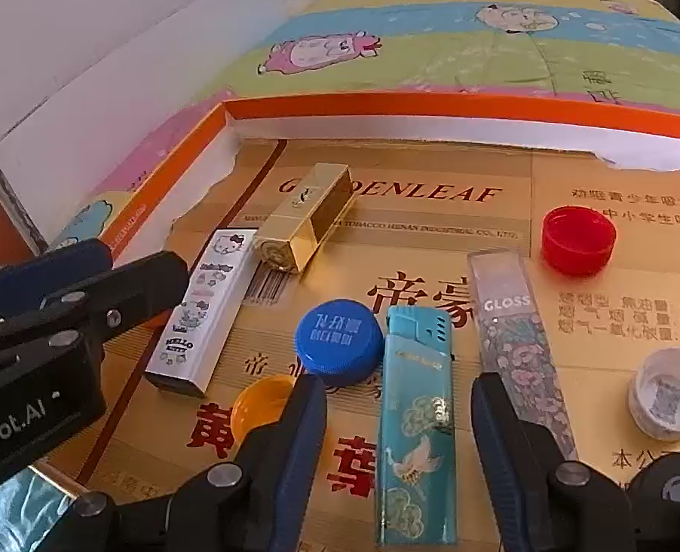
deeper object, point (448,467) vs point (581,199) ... point (581,199)
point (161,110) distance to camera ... 370 mm
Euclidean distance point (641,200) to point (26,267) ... 263 mm
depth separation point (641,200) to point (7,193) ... 59 mm
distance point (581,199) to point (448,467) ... 143 mm
